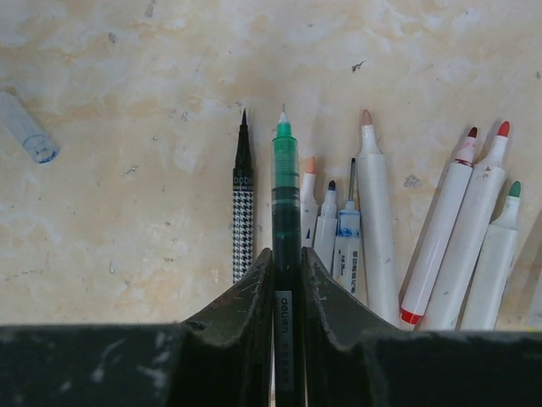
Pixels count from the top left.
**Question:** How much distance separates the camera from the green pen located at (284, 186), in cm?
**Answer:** 12.4 centimetres

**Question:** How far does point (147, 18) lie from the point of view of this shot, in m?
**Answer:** 0.189 metres

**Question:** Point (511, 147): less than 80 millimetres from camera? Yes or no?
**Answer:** no

